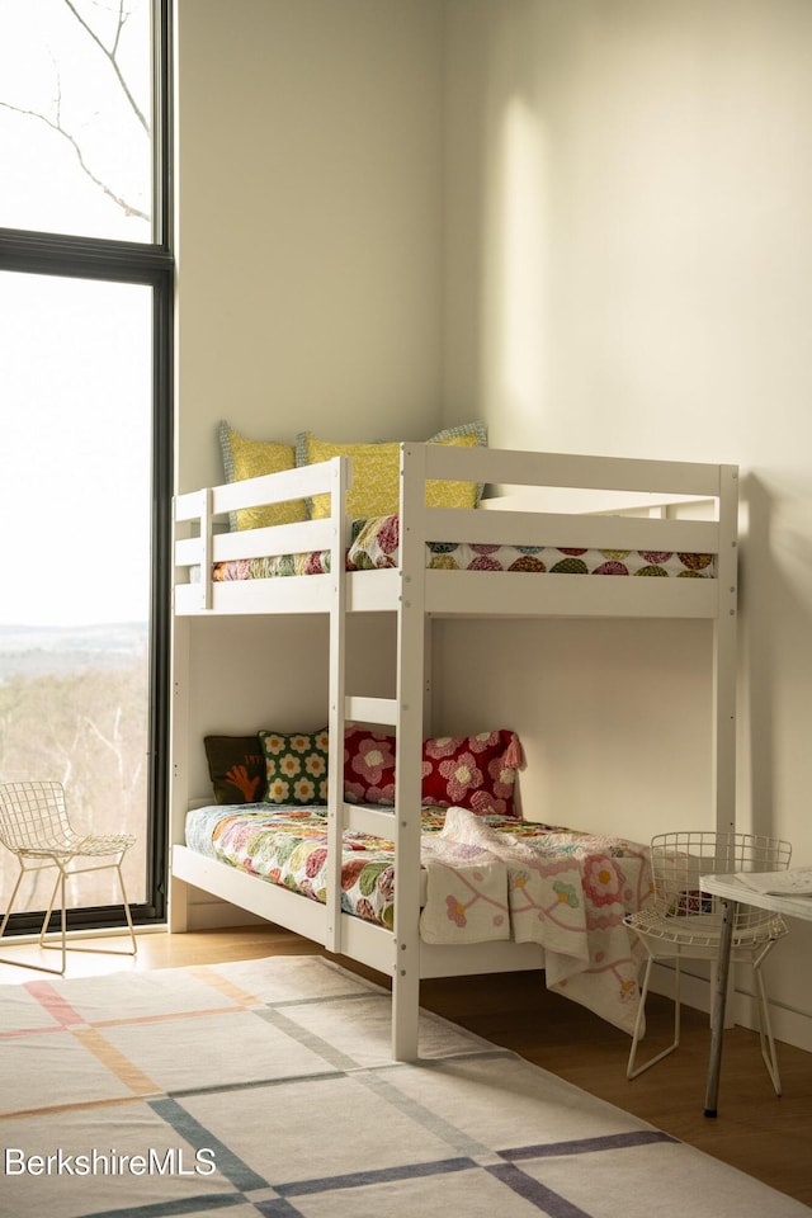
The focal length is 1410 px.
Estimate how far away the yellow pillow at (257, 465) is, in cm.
468.8
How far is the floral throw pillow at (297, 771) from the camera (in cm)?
464.8
